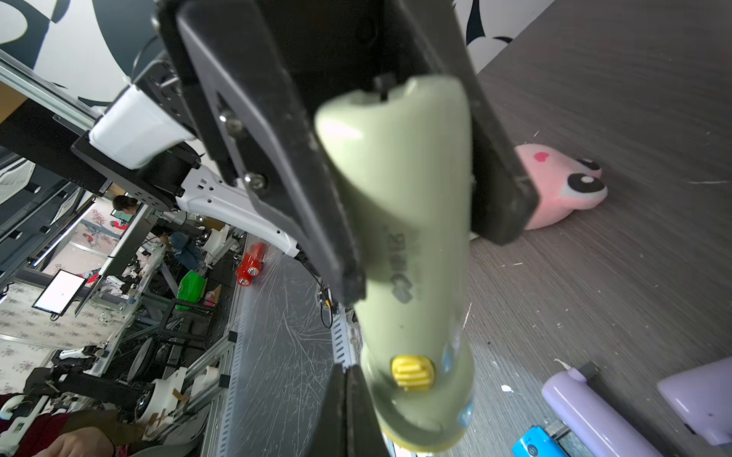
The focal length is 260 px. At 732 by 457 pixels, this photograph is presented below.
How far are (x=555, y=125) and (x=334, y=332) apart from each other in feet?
1.599

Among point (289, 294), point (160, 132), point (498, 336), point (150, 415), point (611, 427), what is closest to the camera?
point (611, 427)

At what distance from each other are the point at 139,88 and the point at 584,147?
51.6 cm

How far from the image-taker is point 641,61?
0.337 metres

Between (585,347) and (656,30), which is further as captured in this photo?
(656,30)

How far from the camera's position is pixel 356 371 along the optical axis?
0.285 feet

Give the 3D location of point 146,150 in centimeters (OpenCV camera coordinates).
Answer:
(-24.8, -9.1, 30.9)

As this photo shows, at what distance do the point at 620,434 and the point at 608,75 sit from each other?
0.414 meters

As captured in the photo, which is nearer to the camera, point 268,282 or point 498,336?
point 498,336

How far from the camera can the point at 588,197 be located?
252mm

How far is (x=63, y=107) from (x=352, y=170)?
833 mm

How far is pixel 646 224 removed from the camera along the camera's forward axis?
25.9cm

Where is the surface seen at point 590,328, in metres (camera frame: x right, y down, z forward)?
(0.236, 0.090, 0.253)

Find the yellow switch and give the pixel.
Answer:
(411, 373)

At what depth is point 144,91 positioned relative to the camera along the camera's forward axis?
0.240m

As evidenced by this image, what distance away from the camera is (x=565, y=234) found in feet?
0.999

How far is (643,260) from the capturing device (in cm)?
24.9

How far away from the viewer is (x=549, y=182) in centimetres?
26.9
